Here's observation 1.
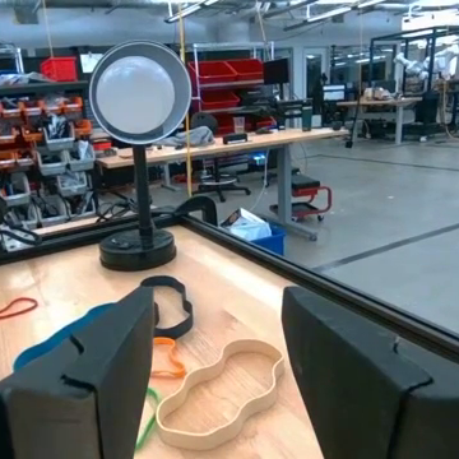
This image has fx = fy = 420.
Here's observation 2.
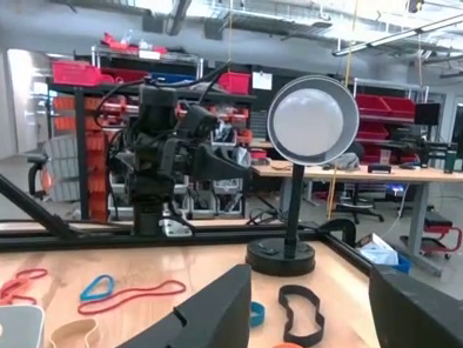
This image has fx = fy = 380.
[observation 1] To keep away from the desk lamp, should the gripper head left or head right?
right
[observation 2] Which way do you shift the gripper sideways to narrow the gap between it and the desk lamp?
right
